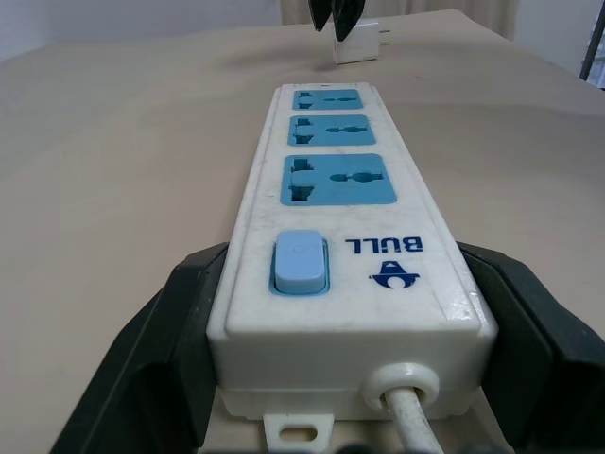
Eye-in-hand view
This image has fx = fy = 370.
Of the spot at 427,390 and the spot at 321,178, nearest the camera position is the spot at 427,390.
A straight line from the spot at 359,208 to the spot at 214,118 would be 19.3 cm long.
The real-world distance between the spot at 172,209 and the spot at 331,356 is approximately 12.2 cm.
